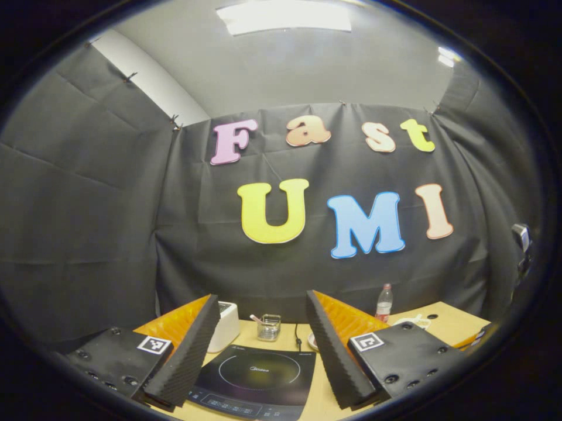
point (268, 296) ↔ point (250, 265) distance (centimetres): 20.2
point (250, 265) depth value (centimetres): 85.8
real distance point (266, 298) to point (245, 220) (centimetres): 45.6
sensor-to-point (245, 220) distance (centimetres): 91.2
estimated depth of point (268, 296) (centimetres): 81.3
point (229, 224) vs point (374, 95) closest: point (229, 224)
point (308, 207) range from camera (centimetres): 90.0
